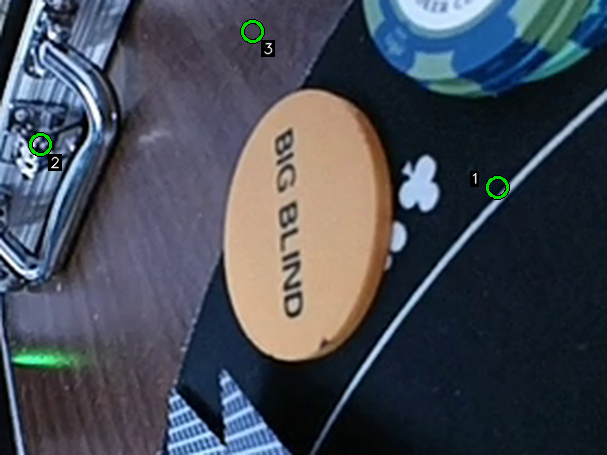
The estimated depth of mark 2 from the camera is 26 centimeters.
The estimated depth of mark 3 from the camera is 17 centimeters.
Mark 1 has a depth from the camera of 10 centimeters.
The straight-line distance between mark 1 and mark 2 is 20 centimeters.
